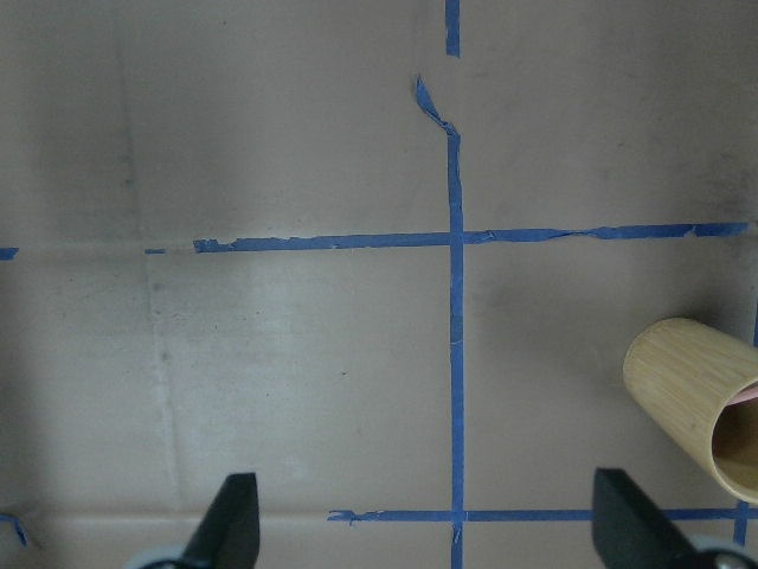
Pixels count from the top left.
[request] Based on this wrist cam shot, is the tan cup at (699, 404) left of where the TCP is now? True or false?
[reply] false
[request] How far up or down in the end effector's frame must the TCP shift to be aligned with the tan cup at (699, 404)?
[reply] down by 2.9 cm
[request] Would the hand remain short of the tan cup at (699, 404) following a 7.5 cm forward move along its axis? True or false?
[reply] true
